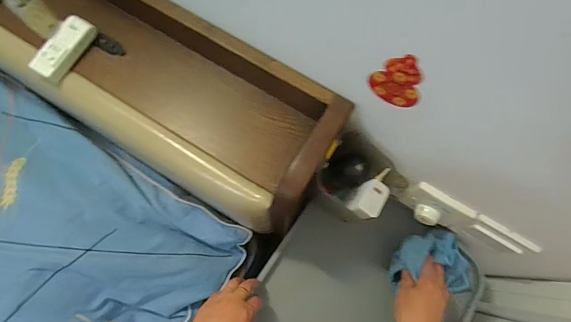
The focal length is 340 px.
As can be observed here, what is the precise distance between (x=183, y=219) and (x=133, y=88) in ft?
0.86

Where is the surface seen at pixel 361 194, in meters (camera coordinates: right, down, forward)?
(0.098, 0.044, 0.434)

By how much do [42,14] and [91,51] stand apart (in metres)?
0.07

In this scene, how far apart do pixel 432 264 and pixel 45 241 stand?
61.1 centimetres

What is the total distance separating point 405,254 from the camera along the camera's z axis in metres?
0.51

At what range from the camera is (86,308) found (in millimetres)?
585

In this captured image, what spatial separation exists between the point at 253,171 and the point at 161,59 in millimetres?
213

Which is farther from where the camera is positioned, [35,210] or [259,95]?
[35,210]

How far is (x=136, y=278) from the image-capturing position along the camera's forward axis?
58.4 centimetres

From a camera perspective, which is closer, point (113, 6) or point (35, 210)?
point (113, 6)

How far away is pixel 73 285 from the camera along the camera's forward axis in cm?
56.8

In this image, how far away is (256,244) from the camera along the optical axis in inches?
27.78

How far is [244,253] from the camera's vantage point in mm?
676

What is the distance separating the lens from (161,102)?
47.0 cm

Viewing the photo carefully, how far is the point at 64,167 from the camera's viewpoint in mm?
596

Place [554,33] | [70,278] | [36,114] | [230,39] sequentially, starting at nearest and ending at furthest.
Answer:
[230,39], [554,33], [70,278], [36,114]

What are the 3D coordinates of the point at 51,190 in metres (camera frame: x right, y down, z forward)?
(-0.401, 0.050, 0.576)

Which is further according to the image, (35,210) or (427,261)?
(35,210)

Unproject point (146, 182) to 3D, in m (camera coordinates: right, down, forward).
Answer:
(-0.257, 0.040, 0.623)

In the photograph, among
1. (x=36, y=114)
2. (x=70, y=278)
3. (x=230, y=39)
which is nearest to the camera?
(x=230, y=39)

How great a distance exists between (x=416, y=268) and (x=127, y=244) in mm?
483

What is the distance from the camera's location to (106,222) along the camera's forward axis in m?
0.58

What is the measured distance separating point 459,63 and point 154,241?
26.28 inches
